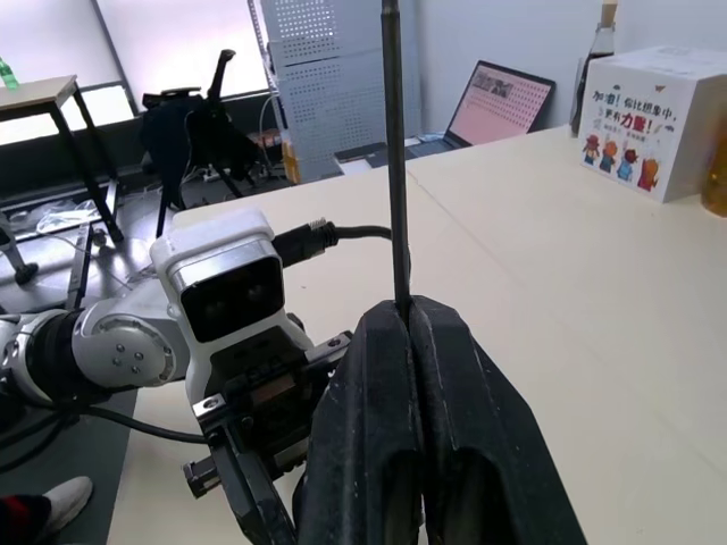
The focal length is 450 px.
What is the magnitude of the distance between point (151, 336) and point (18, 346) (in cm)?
9.5

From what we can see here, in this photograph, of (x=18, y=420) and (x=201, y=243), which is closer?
(x=201, y=243)

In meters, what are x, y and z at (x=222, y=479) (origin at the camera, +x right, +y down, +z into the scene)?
(-0.056, 0.085, 0.181)

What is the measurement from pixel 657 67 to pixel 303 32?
1207 mm

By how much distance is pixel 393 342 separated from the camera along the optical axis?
75mm

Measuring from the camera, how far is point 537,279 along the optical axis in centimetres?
48.6

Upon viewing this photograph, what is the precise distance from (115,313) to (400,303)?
0.253 m

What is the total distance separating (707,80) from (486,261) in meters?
0.322

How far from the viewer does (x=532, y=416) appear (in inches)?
2.59

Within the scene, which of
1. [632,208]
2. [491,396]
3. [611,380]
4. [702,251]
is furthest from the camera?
[632,208]

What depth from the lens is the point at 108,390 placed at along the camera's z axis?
30.0 cm

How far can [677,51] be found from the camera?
24.21 inches

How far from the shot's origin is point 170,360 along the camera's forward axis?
28.7cm

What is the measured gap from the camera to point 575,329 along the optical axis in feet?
1.364

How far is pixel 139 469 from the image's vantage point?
34.3 centimetres

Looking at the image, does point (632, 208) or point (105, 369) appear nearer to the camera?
point (105, 369)

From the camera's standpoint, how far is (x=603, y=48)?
0.728m

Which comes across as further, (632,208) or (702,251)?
(632,208)

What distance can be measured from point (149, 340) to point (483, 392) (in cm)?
26.1

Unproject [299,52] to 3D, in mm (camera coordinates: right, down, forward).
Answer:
(-203, -743, 1514)

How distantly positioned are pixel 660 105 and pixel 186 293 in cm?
61.6

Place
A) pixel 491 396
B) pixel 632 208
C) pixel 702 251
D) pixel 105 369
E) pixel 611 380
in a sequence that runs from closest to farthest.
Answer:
pixel 491 396
pixel 105 369
pixel 611 380
pixel 702 251
pixel 632 208

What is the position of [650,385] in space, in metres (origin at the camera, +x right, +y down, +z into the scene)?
(0.233, 0.092, 0.353)
